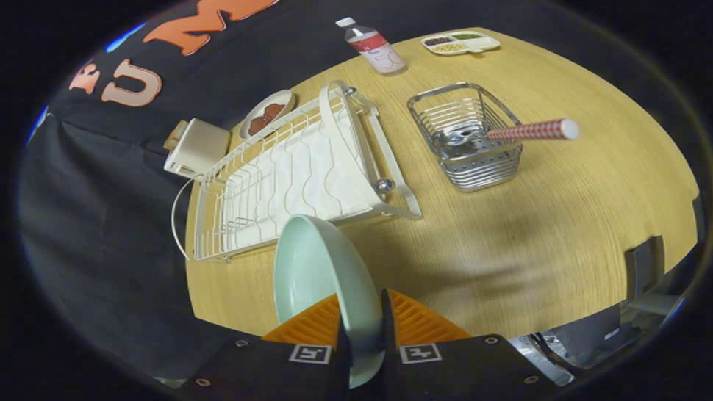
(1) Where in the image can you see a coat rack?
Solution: This photo doesn't show any coat rack.
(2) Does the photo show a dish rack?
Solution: yes
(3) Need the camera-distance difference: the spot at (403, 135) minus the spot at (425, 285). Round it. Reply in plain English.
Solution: The spot at (403, 135) is farther by 8 centimetres.
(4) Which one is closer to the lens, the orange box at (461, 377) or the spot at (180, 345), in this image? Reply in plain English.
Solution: I don't see any orange box in this image.
